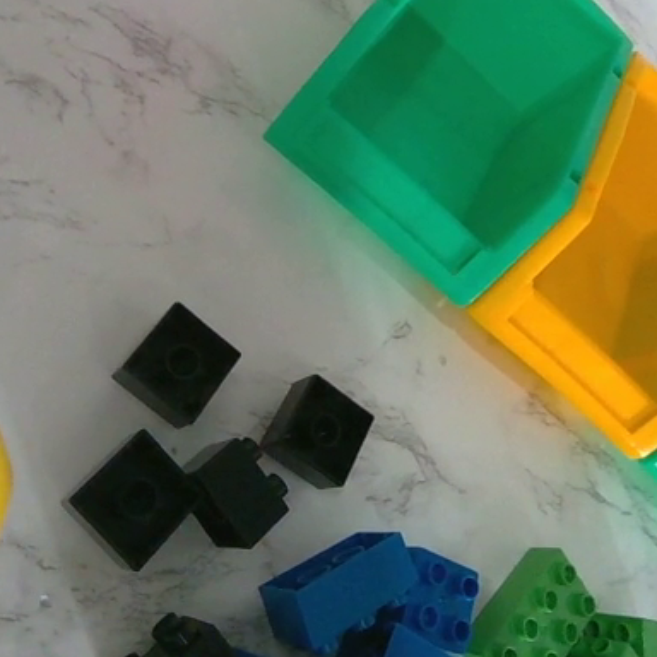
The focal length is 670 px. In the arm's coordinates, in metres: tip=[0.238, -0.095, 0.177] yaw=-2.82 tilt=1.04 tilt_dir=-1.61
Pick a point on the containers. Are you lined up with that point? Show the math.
Containers: at (476, 96)
Going straight down, the gripper lands at: (102, 500)
Offset right in the image ≈ 0.188 m
Offset up in the image ≈ 0.237 m
Image right, in the arm's axes = (cos(yaw), sin(yaw)) = (cos(-2.82), sin(-2.82)) = (-0.949, -0.316)
Image up, in the arm's axes = (-sin(yaw), cos(yaw)) = (0.316, -0.949)
Move = offset right × image right + offset up × image up = 0.188 × (-0.949, -0.316) + 0.237 × (0.316, -0.949) = (-0.104, -0.284) m
Target = tip + move = (0.238, -0.095) + (-0.104, -0.284) = (0.134, -0.379) m
Distance to move = √((-0.104)² + (-0.284)²) = 0.302 m
Lined up (within 0.02 m)? 0.302 ≥ 0.02, so no
